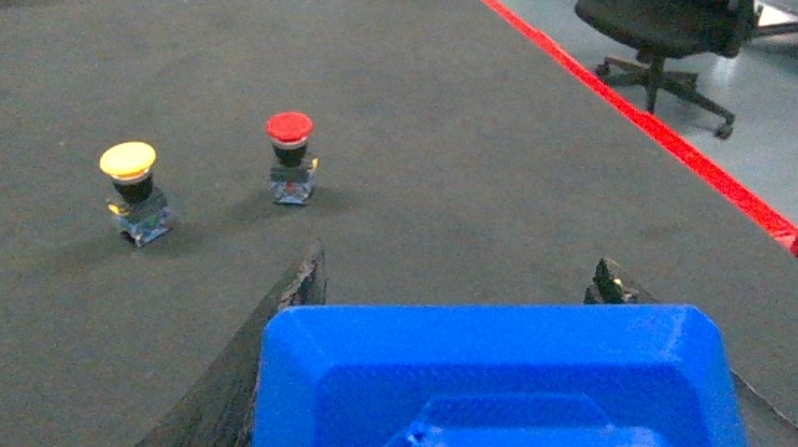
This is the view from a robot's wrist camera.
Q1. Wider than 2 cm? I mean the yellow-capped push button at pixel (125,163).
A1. yes

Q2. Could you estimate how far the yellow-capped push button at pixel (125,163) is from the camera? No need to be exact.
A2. 45 cm from the camera.

